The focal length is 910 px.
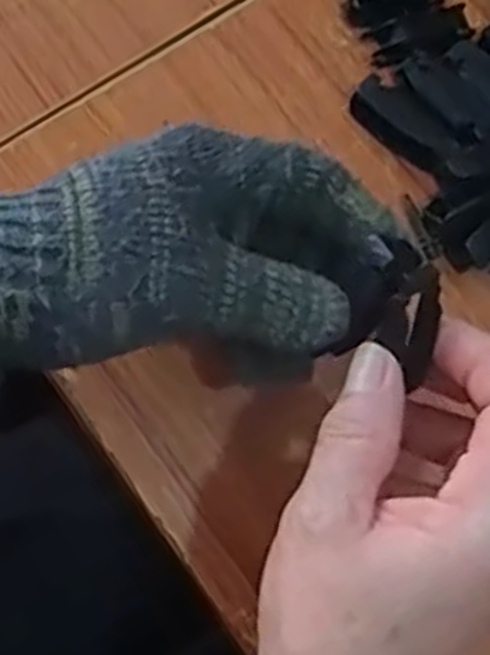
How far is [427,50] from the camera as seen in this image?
420mm

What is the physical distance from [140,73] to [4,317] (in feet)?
0.558

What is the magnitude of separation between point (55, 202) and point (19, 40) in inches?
6.13

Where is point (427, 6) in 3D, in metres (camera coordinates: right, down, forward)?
(0.082, -0.146, 0.425)

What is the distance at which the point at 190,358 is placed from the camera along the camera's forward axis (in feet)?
1.245

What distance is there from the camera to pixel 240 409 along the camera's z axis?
378mm

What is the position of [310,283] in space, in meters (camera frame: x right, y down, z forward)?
(0.021, -0.014, 0.305)

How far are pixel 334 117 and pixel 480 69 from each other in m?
0.068

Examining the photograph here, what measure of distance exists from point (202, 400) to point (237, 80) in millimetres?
150

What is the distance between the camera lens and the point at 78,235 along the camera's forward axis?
28.4 centimetres

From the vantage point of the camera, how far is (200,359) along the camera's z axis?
380mm

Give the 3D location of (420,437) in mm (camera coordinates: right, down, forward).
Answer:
(59, 38, 323)

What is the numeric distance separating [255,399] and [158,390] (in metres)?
0.040

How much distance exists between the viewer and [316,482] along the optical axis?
0.901 ft

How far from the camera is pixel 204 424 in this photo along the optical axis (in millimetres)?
374

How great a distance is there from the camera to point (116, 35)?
415 millimetres

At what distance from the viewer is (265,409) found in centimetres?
37.6
